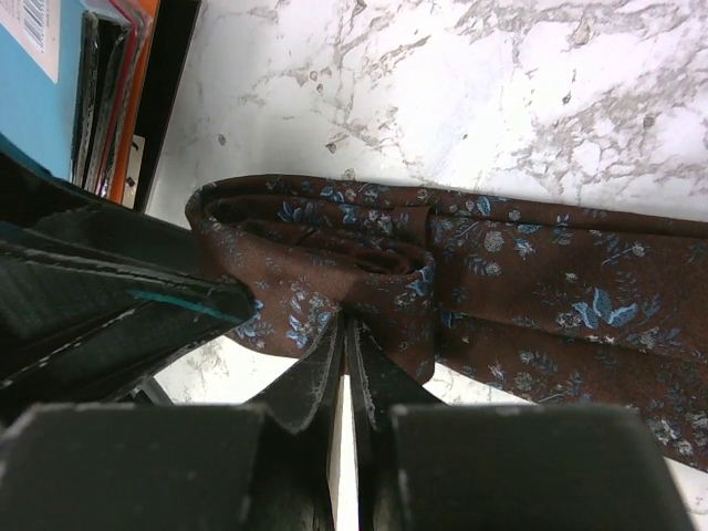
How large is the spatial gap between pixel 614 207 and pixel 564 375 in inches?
2.24

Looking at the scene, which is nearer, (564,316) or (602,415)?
(602,415)

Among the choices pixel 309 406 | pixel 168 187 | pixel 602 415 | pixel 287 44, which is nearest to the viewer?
pixel 602 415

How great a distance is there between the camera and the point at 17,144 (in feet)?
0.765

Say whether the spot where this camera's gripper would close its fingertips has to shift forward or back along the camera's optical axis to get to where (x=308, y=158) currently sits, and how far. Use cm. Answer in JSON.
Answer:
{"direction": "forward", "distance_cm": 3.1}

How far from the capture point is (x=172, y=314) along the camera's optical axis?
0.147m

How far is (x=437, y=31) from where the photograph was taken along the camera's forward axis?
0.454 feet

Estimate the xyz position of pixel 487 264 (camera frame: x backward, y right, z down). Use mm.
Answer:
(-145, 45, -1)

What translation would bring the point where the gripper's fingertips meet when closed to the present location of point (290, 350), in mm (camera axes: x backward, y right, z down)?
(-18, -22, 12)

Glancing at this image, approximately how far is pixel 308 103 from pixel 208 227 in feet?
0.208

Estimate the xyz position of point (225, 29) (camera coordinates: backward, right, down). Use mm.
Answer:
(-186, -55, -103)

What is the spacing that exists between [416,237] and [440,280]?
1.8cm

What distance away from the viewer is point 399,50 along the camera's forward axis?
147 millimetres

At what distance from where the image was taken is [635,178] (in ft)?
0.393

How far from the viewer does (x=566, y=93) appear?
4.86 inches

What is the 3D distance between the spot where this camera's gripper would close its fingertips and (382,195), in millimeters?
50

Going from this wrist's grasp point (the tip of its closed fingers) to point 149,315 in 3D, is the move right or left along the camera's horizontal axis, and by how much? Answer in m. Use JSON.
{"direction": "left", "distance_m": 0.065}

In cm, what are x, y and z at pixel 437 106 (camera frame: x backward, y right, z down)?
(-14.5, 2.9, -5.4)

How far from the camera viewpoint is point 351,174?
6.70 inches

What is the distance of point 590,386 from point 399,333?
0.207 ft

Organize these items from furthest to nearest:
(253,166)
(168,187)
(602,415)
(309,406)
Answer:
(168,187), (253,166), (309,406), (602,415)

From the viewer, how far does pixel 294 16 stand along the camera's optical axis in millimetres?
165

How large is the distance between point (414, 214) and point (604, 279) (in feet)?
0.207

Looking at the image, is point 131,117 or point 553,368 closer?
point 553,368

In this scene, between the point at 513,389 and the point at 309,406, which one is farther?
the point at 513,389

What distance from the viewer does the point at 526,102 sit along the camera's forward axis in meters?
0.130

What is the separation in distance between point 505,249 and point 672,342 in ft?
0.172
